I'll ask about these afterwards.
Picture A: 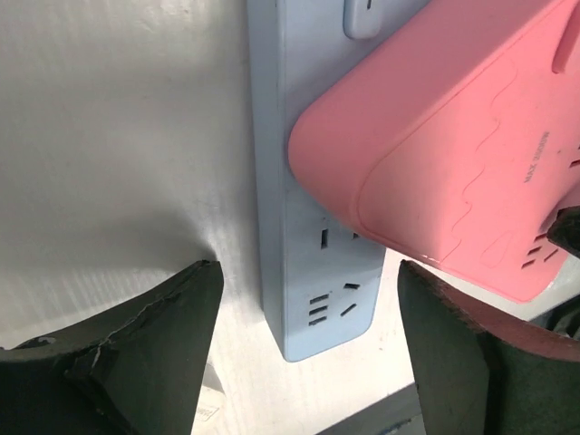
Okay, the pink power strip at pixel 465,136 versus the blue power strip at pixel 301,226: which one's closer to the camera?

Of the pink power strip at pixel 465,136 and the blue power strip at pixel 301,226, the camera is closer to the pink power strip.

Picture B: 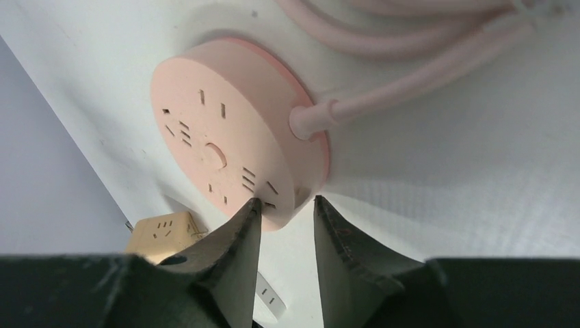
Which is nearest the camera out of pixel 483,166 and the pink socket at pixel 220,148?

Of pixel 483,166 and the pink socket at pixel 220,148, the one in front from the camera's view is pixel 483,166.

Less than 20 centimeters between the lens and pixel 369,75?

Yes.

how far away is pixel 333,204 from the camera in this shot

The camera's distance to pixel 333,204 comes out to 15.1 centimeters.

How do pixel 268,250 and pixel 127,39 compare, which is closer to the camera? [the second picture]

Looking at pixel 268,250 and pixel 127,39, what sits nearer the lens is pixel 127,39.

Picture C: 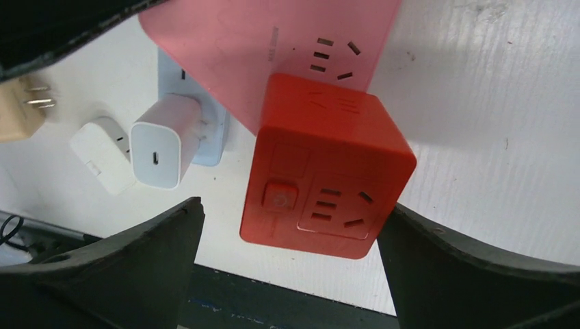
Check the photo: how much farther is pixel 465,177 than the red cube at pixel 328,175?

Pixel 465,177 is farther from the camera than the red cube at pixel 328,175 by 7.3 centimeters.

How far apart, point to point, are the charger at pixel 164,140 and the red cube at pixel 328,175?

Between the charger at pixel 164,140 and the red cube at pixel 328,175, the distance is 9.5 centimeters.

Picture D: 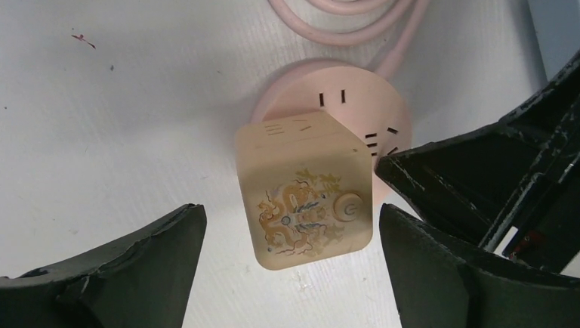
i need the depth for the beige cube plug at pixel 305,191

From where the picture was taken, the beige cube plug at pixel 305,191 is about 14.1 centimeters away.

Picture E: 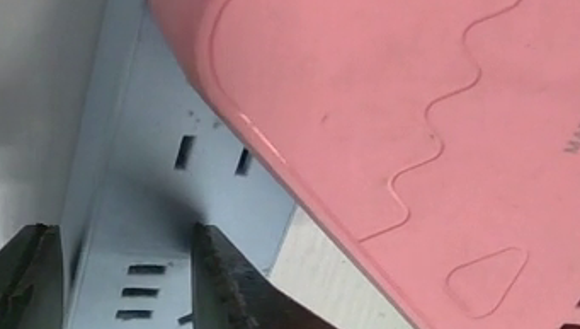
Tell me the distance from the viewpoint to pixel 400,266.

From the lens, pixel 400,266 is about 13.5 centimeters away.

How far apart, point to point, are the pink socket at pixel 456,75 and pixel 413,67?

The straight-line distance between the pink socket at pixel 456,75 and pixel 413,67 is 0.7 centimeters.

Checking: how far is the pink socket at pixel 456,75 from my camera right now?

The pink socket at pixel 456,75 has a depth from the camera of 11.6 centimeters.

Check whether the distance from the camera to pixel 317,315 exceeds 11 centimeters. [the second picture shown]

Yes.

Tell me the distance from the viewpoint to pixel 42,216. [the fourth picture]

By my estimate, pixel 42,216 is 21.1 centimeters from the camera.

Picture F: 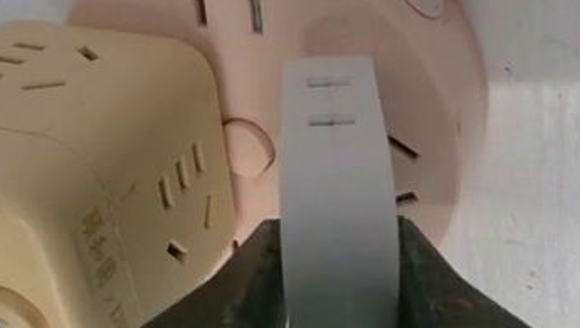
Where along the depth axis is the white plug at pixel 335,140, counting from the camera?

The white plug at pixel 335,140 lies at roughly 11.4 centimeters from the camera.

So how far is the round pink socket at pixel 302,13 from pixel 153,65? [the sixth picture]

The distance from the round pink socket at pixel 302,13 to pixel 153,65 is 2.9 centimeters.

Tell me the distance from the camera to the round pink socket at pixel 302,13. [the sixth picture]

The estimated depth of the round pink socket at pixel 302,13 from the camera is 13.6 centimeters.

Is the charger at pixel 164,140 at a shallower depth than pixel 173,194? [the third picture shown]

Yes.

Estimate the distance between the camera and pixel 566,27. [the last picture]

Relative to the camera, pixel 566,27 sits at a depth of 15.0 centimeters.

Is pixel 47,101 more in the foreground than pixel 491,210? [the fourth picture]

No.

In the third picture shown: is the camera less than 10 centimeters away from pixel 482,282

Yes.

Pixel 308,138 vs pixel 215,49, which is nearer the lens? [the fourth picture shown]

Of pixel 308,138 and pixel 215,49, the lower depth value goes to pixel 308,138.

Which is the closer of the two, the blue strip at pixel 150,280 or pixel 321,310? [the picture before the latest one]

Between pixel 321,310 and the blue strip at pixel 150,280, the nearer to the camera turns out to be the blue strip at pixel 150,280.

